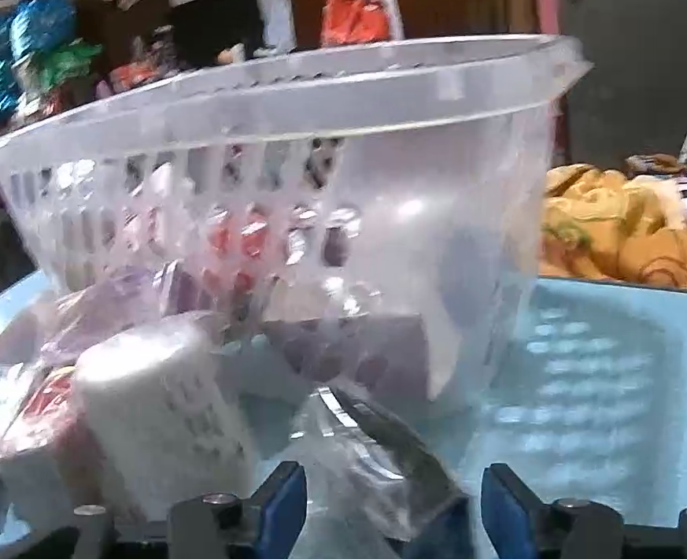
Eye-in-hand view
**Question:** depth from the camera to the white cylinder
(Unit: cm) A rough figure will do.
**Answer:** 15 cm

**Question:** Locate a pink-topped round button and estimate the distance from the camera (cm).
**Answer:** I can't find the pink-topped round button in this picture.

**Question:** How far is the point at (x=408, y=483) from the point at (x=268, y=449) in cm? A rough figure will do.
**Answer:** 10 cm

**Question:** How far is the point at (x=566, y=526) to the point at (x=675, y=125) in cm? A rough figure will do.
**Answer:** 256 cm

